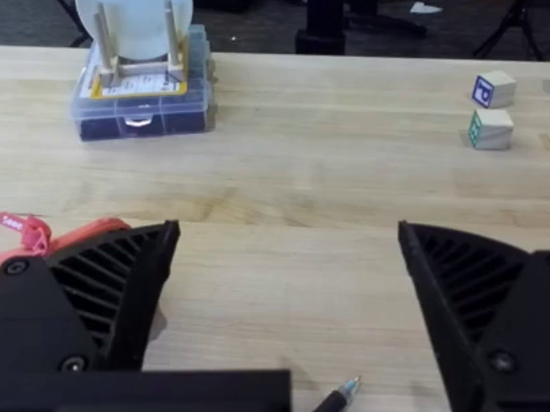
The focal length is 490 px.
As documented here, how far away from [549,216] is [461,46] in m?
2.516

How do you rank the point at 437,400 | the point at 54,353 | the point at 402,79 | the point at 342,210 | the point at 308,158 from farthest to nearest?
the point at 402,79
the point at 308,158
the point at 342,210
the point at 437,400
the point at 54,353

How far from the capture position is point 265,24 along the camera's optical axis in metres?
2.673

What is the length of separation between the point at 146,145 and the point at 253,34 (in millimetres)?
2262

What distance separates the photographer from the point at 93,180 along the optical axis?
17.75 inches

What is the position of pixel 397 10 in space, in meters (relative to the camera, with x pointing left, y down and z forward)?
(-0.747, -1.193, 2.945)

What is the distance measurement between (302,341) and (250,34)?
2476 mm

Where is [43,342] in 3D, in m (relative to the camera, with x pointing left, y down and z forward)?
(0.052, 0.031, 0.115)

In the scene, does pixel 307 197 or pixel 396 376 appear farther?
pixel 307 197

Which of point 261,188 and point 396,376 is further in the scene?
point 261,188

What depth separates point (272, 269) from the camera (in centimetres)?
37.2

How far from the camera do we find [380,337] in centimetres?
32.8

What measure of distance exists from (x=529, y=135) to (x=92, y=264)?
1.564 feet

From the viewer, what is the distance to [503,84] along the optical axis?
20.32 inches

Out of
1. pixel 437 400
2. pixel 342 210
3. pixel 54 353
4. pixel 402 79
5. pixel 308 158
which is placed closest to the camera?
pixel 54 353

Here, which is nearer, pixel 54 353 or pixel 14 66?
pixel 54 353

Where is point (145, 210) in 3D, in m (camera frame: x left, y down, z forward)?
(0.110, 0.003, 0.421)

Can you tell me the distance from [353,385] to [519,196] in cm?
24.1

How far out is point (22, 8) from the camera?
277.5 centimetres

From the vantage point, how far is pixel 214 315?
0.343 meters

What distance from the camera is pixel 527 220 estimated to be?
1.331 feet

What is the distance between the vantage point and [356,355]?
1.046 feet

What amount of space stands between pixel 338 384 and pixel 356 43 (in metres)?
2.590
